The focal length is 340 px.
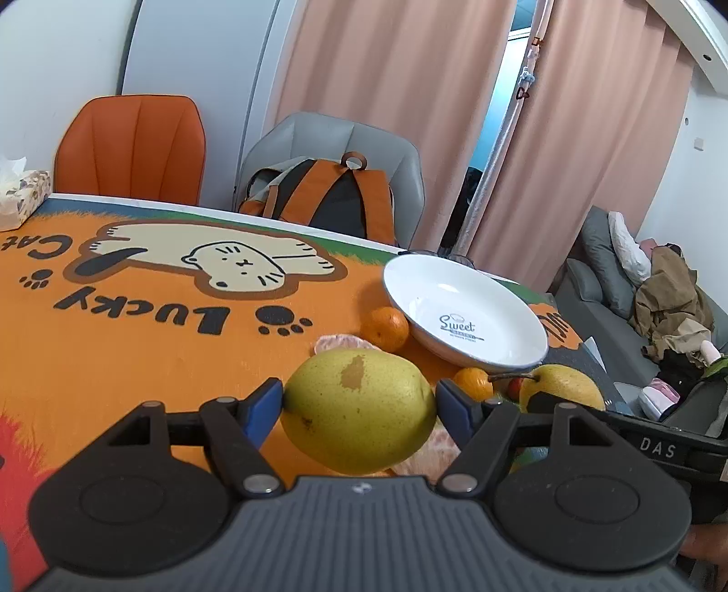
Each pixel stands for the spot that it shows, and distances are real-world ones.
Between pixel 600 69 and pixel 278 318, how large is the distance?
2085 mm

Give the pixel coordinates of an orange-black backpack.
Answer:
[327, 196]

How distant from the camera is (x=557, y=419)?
3.19 inches

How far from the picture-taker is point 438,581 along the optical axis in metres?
0.04

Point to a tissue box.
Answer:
(22, 196)

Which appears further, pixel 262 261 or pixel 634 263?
pixel 634 263

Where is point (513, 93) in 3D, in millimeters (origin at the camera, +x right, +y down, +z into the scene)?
(747, -1029, 1295)

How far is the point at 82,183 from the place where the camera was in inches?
26.20

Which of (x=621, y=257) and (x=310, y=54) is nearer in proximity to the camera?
(x=310, y=54)

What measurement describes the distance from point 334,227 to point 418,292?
364 mm

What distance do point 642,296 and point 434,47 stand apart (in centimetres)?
177.4

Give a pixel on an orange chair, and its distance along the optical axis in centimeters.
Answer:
[132,145], 75.1 centimeters

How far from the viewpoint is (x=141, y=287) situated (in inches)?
11.29

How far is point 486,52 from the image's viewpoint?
117.7cm

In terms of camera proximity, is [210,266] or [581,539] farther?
[210,266]

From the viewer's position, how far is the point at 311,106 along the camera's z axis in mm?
1287

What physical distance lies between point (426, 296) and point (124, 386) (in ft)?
1.10

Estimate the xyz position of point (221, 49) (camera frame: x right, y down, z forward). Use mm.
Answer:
(-424, -773, 749)

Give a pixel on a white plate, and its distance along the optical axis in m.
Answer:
[496,346], 0.366 m

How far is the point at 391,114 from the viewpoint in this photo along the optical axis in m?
1.33

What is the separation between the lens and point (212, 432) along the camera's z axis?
0.253 feet

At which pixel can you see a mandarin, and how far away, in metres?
(384, 329), 0.291 metres

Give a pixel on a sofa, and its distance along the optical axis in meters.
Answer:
(607, 328), 1.460 meters
